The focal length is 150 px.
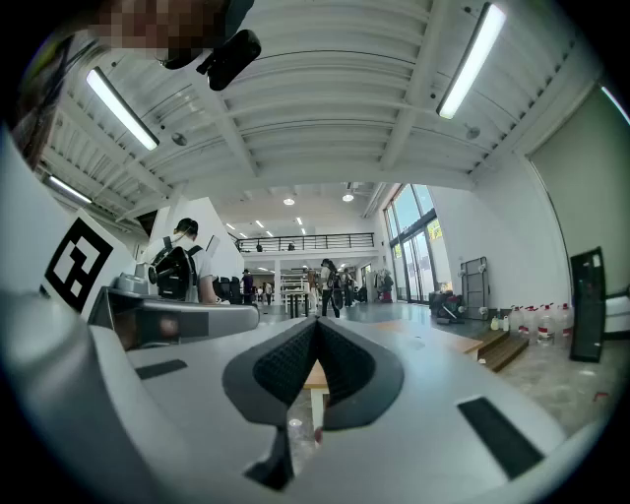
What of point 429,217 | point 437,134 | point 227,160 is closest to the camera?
point 437,134

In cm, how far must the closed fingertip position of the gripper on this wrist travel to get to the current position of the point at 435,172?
297.4

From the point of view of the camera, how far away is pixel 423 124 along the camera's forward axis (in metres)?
1.27

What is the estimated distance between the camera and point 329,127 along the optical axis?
147.4 centimetres

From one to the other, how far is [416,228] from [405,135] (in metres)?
3.85

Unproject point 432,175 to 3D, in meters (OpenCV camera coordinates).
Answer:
(1.882, -1.156, 1.943)

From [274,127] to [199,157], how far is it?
4.055 feet

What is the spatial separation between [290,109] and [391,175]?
5.264 ft

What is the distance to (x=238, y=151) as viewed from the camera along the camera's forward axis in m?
1.54

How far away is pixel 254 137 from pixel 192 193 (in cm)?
157.5

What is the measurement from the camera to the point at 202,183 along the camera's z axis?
2051 mm

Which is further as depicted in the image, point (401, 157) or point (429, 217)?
point (429, 217)

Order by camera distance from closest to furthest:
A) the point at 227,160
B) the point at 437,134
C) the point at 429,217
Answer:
the point at 437,134
the point at 227,160
the point at 429,217

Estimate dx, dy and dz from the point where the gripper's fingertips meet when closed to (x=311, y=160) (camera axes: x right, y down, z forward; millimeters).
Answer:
(-84, -1286, 1869)

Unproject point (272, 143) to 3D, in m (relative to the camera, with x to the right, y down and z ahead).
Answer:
(-0.585, -1.320, 1.638)

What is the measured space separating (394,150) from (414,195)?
3568mm

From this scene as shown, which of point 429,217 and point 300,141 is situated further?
point 429,217

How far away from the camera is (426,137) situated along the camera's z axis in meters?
1.43

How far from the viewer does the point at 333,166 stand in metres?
1.98

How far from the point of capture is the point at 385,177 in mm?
1975

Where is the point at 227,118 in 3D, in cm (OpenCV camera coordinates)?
(-96.3, -136.7, 114.8)

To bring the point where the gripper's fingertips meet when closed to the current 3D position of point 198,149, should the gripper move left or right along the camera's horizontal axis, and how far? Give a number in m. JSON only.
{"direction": "left", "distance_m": 1.629}

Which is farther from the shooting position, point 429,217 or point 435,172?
point 429,217

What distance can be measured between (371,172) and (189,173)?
2.92 metres

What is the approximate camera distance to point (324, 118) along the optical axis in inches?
53.18

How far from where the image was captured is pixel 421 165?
1925 millimetres
